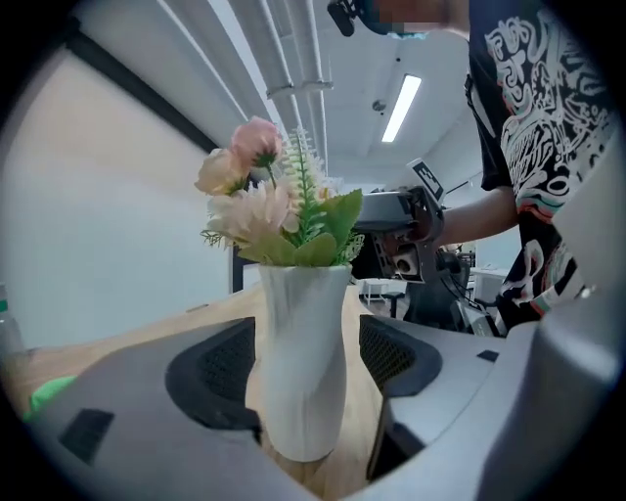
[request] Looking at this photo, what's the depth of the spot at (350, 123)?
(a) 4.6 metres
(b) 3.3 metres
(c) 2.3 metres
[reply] c
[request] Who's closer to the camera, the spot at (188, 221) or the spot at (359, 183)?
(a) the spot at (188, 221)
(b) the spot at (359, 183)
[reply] a
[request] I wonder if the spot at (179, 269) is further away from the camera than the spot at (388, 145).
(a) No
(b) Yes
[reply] a
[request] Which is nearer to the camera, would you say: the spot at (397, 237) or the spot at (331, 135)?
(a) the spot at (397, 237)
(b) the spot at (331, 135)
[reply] a
